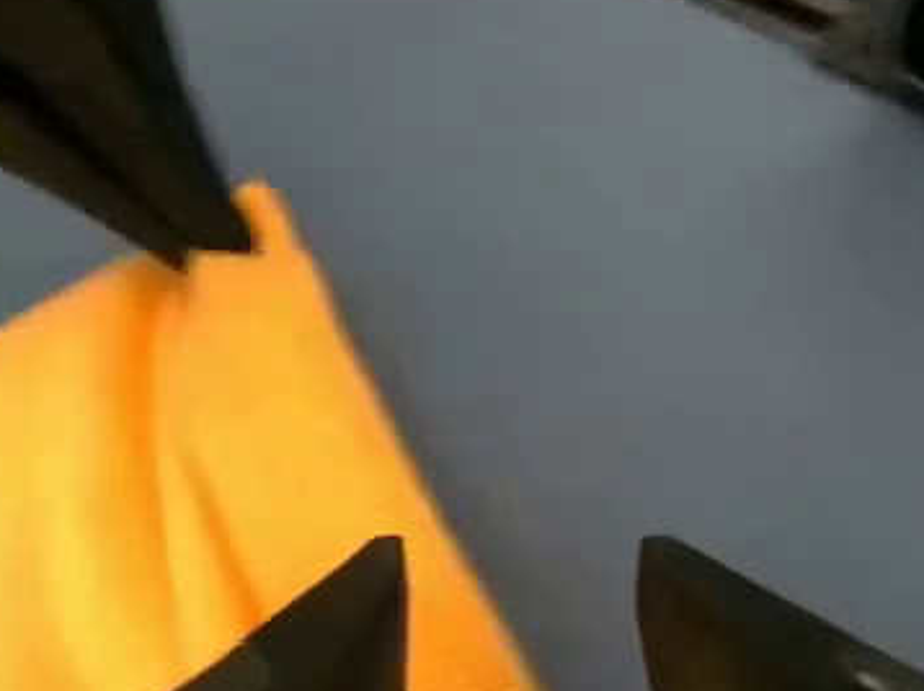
### How far should you strafe to line up with the cloth at column 19, row 545 (cm)? Round it. Answer in a sentence.
Relative to the jaws, the side-to-side position of the cloth at column 19, row 545 is 10 centimetres to the left.

### Please report the distance between the lens and the cloth at column 19, row 545. In cm, please. Round it. Answer in a sentence.
The range from the camera to the cloth at column 19, row 545 is 17 centimetres.

